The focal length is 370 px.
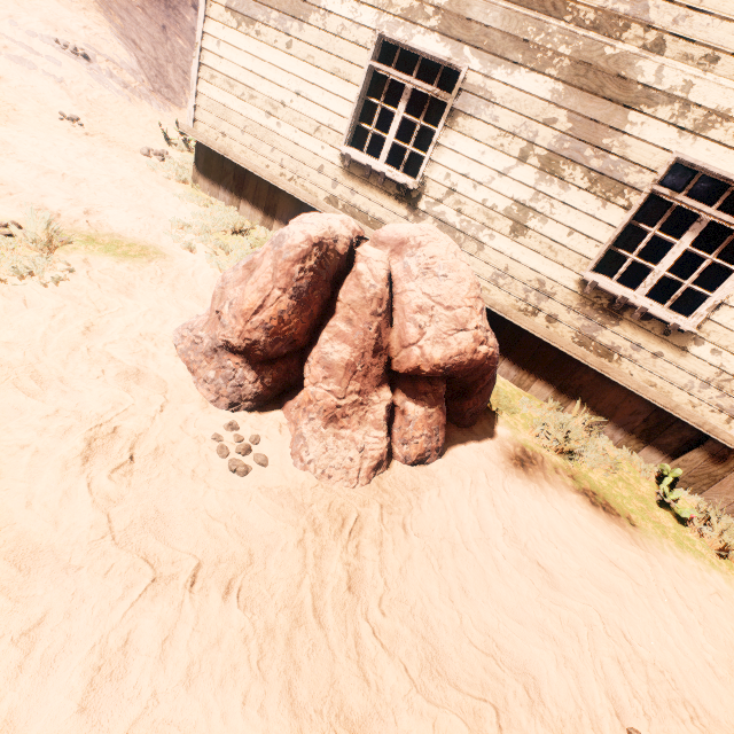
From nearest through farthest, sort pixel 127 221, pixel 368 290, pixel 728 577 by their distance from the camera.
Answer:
pixel 368 290 → pixel 728 577 → pixel 127 221

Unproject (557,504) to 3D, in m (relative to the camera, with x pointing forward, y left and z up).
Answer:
(3.92, -2.04, -1.47)

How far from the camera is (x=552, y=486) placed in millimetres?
4129

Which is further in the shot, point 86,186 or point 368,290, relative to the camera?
point 86,186

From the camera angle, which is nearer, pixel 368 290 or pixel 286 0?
pixel 368 290

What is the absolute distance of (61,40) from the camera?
30.8 feet

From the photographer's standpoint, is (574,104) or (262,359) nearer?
(262,359)

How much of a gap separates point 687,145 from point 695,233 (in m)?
0.95

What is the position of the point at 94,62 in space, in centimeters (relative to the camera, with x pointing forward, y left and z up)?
(983, 729, 815)

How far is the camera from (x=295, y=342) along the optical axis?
10.5ft

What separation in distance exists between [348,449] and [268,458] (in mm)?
665

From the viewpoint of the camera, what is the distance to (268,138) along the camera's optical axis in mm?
6258

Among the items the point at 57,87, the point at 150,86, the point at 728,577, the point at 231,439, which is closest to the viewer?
the point at 231,439

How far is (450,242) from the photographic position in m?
3.96

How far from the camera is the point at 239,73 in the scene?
611 centimetres

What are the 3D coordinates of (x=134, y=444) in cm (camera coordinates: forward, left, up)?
(265, 168, -56)

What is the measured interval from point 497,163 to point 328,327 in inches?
137

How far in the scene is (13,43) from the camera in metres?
8.34

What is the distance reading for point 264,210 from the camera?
22.8ft

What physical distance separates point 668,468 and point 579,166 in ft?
13.2

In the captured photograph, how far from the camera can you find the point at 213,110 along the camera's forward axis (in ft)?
21.6

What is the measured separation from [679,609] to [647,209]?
14.1 feet

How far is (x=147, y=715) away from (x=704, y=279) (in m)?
6.31
